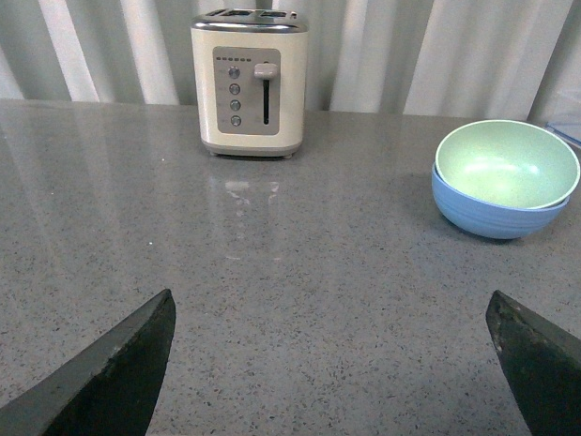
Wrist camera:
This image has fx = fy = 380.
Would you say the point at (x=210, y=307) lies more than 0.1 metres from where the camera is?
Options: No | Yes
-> Yes
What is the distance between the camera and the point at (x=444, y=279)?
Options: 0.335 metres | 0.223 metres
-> 0.335 metres
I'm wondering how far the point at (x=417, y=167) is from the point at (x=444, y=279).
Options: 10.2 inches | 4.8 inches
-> 10.2 inches
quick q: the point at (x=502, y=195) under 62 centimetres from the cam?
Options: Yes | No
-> Yes
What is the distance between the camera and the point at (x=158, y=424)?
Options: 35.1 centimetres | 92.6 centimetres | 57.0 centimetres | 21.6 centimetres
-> 21.6 centimetres
